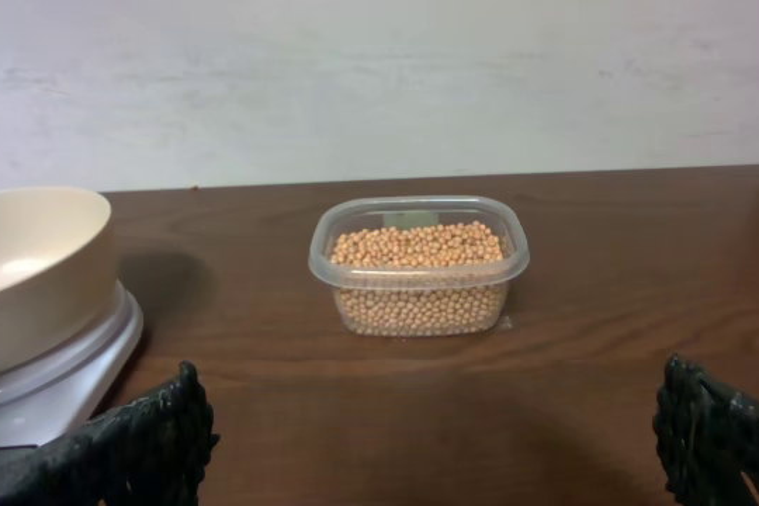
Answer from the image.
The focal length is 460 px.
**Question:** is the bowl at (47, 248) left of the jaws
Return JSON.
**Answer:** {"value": true}

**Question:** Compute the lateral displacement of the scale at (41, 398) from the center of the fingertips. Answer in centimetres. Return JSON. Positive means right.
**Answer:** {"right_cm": -23.6}

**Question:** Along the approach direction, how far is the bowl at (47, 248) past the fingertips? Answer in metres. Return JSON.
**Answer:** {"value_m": 0.247}

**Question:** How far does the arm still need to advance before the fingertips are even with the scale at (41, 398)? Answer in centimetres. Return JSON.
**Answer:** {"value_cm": 14.0}

